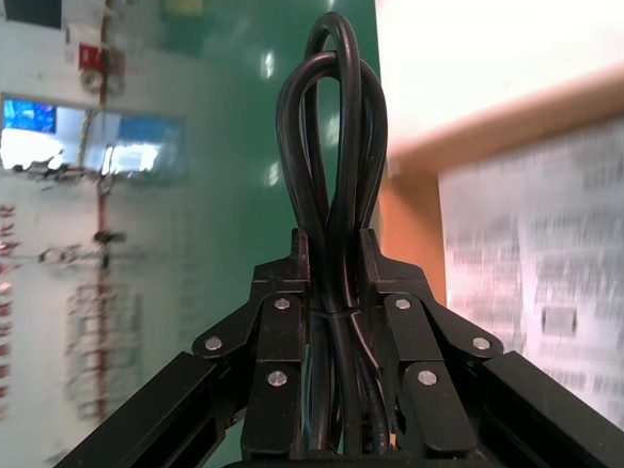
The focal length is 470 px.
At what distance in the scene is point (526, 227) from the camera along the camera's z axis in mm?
267

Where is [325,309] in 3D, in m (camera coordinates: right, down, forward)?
(0.004, 0.026, 0.158)

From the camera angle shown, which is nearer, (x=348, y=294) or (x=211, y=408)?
(x=211, y=408)

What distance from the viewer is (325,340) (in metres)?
0.157

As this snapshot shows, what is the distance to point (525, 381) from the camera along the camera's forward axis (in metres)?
0.094

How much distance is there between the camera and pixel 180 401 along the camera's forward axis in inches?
3.51

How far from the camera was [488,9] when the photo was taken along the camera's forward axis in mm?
287

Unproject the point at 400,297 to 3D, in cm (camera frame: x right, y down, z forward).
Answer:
(2.3, 1.7, 12.4)

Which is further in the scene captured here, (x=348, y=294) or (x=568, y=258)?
(x=568, y=258)

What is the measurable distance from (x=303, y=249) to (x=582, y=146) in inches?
6.77

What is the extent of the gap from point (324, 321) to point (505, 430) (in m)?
0.072

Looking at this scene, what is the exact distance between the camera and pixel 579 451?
0.258 feet

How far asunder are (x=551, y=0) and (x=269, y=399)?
266 mm

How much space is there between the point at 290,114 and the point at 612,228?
6.85 inches

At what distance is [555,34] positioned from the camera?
0.821 ft

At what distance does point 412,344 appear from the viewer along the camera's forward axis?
4.11 inches

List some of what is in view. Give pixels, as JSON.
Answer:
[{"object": "printed leaflet", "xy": [559, 271]}]

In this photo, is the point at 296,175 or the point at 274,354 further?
the point at 296,175
